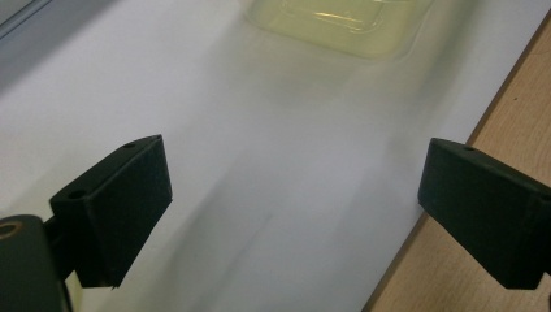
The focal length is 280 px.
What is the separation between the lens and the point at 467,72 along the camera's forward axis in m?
0.129

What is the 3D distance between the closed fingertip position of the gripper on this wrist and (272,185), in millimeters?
16

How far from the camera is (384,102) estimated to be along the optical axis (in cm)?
12.8

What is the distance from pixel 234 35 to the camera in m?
0.155

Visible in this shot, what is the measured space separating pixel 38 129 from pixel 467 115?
8.13 inches

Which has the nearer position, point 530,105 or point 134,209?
point 134,209

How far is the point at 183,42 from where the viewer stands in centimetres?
15.7

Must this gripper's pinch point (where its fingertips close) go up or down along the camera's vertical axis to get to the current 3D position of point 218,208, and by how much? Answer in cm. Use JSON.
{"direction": "down", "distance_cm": 2.0}

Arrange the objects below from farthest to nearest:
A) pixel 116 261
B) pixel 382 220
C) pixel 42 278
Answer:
pixel 382 220 > pixel 116 261 > pixel 42 278

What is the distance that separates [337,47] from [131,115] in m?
0.109

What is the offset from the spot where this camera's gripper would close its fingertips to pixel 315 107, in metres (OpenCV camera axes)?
(0.008, -0.025, 0.019)

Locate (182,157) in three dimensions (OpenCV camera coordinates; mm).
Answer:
(-42, 1, 128)

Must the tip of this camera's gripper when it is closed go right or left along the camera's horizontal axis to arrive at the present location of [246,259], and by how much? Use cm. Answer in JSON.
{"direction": "left", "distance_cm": 2.1}

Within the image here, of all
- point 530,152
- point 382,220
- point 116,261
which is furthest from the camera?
point 530,152

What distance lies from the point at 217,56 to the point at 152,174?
0.086m

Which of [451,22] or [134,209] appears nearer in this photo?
[134,209]

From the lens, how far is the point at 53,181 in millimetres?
131

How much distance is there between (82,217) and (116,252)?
0.043 ft

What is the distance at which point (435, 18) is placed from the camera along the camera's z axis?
0.471ft

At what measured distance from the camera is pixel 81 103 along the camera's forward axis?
148 mm

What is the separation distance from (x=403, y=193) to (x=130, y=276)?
0.111 m

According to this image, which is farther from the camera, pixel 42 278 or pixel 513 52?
pixel 513 52

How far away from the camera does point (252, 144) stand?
0.414 ft

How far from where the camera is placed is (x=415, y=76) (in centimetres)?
13.1

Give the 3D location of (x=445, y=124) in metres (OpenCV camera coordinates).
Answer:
(0.072, -0.014, 0.120)

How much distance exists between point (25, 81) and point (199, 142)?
117 mm

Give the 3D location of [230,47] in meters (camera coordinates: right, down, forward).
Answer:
(-0.024, -0.059, 0.152)
